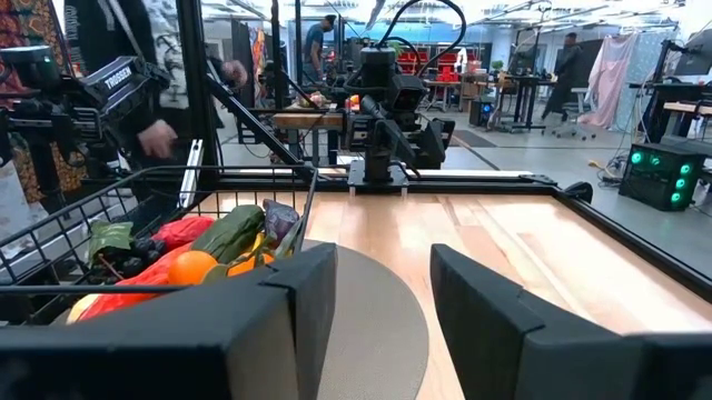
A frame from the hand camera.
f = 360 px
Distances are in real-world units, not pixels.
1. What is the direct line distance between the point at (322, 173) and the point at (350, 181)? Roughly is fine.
Somewhere around 9 cm.
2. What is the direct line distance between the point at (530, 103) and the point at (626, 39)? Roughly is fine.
Somewhere around 118 cm.
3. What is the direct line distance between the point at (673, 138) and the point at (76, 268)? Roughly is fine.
Somewhere around 452 cm.
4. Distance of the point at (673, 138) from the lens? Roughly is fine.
Roughly 337 cm.
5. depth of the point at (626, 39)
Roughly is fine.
I'd say 406 cm.
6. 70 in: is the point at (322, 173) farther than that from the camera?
Nope.
